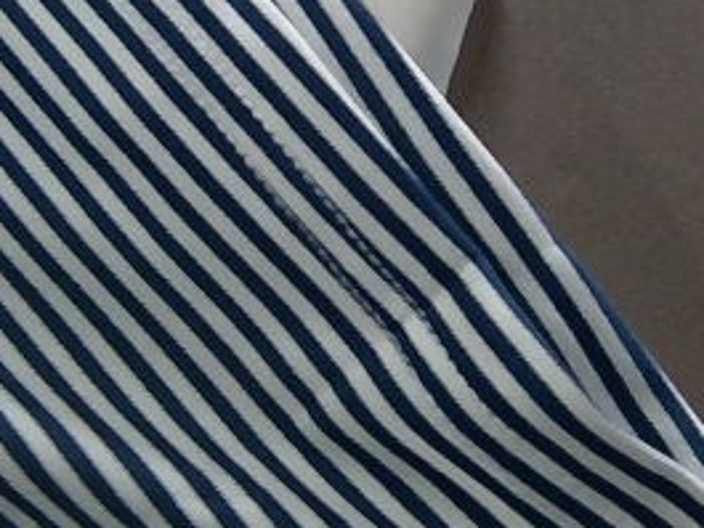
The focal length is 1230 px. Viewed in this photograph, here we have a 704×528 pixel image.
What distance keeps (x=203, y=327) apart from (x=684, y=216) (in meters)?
0.085

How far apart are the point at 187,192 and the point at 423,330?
4.6 centimetres

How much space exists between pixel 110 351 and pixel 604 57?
0.102 meters

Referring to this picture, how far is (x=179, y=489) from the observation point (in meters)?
0.198

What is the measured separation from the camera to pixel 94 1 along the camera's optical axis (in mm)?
216

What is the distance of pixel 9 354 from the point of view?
0.672 feet

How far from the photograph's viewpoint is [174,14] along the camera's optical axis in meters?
0.211

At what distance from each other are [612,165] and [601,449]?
54mm

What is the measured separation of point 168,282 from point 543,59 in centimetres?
7.8

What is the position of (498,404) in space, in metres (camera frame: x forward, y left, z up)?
(0.192, -0.023, -0.022)

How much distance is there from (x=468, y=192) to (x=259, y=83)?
0.040 m

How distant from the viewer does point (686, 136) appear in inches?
8.55

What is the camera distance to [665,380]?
197 millimetres

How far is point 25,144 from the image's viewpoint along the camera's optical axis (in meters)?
0.212

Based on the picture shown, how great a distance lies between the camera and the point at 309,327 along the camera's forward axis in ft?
0.671

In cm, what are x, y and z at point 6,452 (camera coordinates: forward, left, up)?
(20.0, 5.6, -3.0)

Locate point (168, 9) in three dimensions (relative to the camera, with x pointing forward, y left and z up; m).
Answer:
(0.211, 0.032, 0.044)

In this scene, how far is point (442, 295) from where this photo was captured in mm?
198
